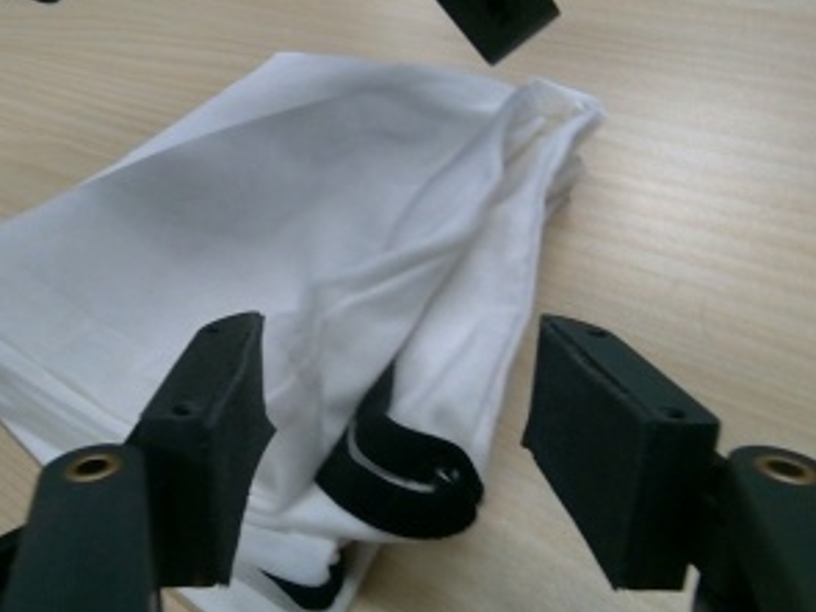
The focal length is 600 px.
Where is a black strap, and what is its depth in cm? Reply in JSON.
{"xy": [396, 477], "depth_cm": 11.3}
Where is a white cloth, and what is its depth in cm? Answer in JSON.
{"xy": [336, 203], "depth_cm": 20.1}
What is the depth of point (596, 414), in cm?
8.0
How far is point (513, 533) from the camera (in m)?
0.138
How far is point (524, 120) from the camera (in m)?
0.198
